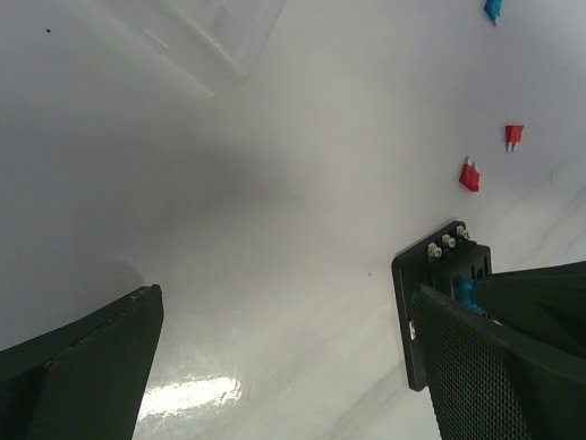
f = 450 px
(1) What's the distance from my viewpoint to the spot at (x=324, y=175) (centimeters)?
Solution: About 20.2 cm from the camera.
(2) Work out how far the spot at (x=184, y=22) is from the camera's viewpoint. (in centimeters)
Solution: Maybe 15.4 cm.
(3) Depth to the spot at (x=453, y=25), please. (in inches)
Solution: Estimated at 10.3 in.
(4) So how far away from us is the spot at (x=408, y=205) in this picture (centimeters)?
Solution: Looks like 24.6 cm.
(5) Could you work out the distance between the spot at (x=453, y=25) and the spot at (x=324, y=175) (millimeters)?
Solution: Roughly 136 mm.
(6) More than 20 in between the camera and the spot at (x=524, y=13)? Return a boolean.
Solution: false
